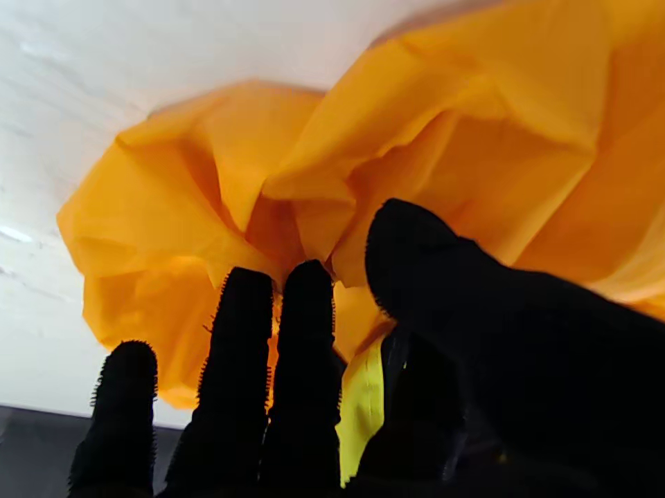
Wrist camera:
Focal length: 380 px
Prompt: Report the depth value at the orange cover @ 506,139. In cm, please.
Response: 10.0 centimetres

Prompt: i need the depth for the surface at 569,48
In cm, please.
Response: 8.6 centimetres

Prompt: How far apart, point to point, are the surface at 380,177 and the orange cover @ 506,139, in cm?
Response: 3.3 centimetres

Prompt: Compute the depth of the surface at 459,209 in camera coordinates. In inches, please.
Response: 4.3 inches

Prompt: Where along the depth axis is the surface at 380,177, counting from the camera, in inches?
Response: 4.1 inches

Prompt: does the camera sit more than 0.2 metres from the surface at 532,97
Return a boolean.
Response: False

